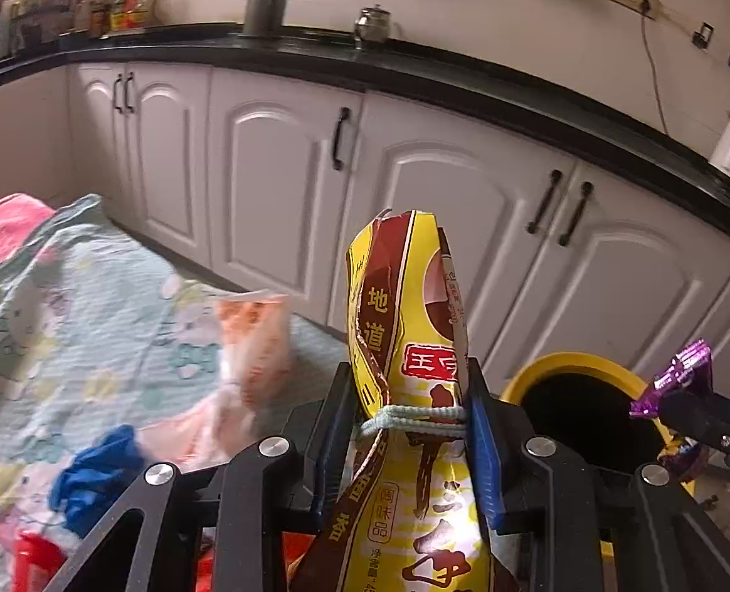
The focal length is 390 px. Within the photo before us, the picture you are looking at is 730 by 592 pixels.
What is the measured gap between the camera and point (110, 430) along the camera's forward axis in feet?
0.731

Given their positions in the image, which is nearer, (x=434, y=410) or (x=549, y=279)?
(x=434, y=410)

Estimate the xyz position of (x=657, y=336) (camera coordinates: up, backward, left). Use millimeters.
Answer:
(-90, -625, -596)

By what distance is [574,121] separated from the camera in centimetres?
53.8

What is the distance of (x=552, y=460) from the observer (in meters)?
0.068

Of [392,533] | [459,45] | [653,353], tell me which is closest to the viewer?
[392,533]

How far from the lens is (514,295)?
2.385 ft

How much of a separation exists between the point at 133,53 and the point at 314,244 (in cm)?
77.0

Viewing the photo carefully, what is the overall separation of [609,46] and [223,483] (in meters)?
1.242

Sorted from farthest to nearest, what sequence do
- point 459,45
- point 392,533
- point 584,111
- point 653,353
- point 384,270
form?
point 459,45 > point 584,111 > point 653,353 > point 384,270 > point 392,533

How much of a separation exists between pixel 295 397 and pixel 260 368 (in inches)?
1.88

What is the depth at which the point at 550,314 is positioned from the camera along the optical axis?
0.712m

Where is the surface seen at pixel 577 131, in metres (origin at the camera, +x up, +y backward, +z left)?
(0.259, -0.500, -0.329)

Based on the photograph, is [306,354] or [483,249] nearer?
[306,354]

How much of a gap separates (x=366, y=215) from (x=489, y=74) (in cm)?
62.2

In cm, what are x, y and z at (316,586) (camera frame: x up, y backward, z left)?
(-6.5, -6.8, 1.3)

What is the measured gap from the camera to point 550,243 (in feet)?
2.088

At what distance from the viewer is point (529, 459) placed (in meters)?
0.070

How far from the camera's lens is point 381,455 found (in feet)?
0.292

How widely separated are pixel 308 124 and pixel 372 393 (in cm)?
72.4

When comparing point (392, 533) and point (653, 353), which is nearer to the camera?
point (392, 533)

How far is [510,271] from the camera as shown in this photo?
0.704 meters

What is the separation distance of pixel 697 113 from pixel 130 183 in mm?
1776
